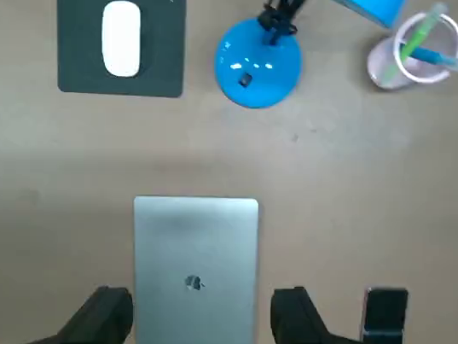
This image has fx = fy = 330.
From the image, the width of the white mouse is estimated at 5.9 cm.
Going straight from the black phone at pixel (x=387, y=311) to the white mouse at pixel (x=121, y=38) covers 64.4 cm.
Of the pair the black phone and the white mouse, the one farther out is the black phone.
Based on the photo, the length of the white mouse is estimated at 11.1 cm.
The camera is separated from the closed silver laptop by 57.8 cm.
